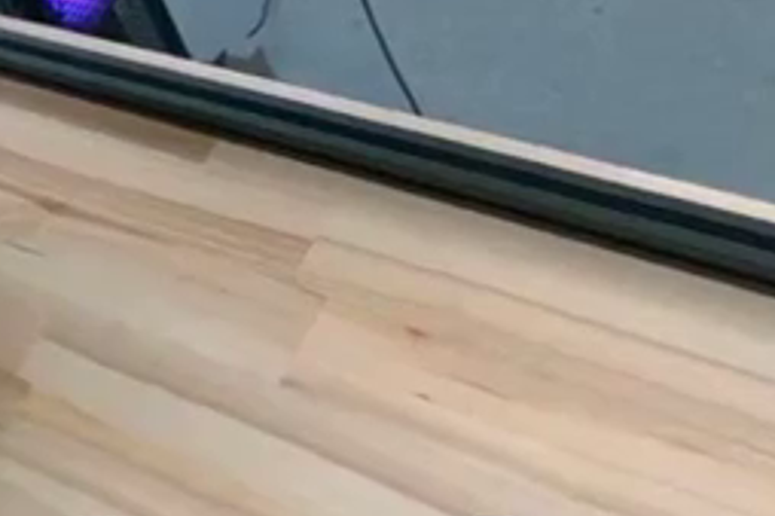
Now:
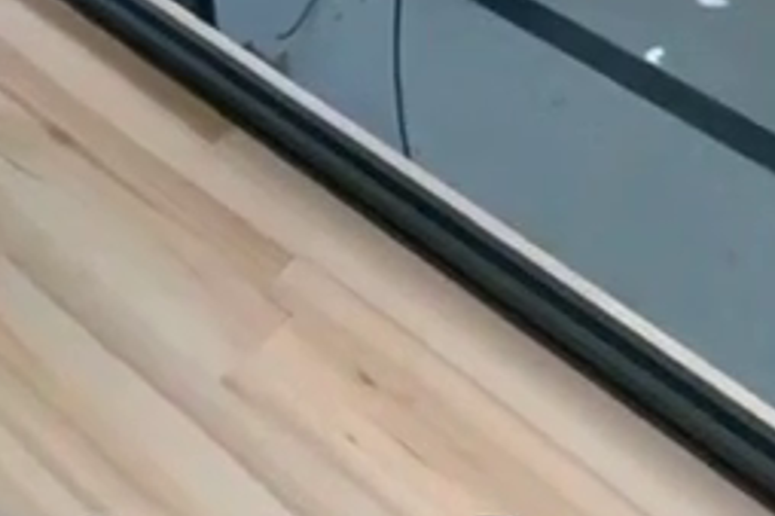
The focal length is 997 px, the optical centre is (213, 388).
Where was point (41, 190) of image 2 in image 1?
[56, 264]
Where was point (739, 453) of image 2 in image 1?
out of view
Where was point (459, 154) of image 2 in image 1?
[461, 79]
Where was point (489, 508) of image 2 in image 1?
[580, 417]
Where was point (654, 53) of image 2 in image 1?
out of view
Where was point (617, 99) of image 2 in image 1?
out of view
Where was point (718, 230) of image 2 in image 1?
[748, 57]
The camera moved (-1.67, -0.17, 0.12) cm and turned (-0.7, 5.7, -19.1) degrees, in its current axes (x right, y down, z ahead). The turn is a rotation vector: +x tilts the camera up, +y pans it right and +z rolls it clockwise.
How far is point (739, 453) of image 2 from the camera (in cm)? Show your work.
In image 1: out of view, so can't triangulate
Estimated depth ≈ 38.6 cm
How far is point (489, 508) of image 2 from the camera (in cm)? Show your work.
In image 1: (580, 417)
Lens distortion: small
With the camera's turn undone = (580, 417) rotated by (0.7, -5.7, 19.1) degrees = (446, 503)
Disparity in x = 446 - 489 = -43 px
Pixels from centre = 446 - 213 = 233 px
Depth = (focal length × move right - pixels from centre × move ahead) / disparity = (997 × (-1.67) - 233 × 0.12) / (-43) = (-1664.99 - 27.96) / (-43) = -1692.95 / (-43) = 39.4 cm
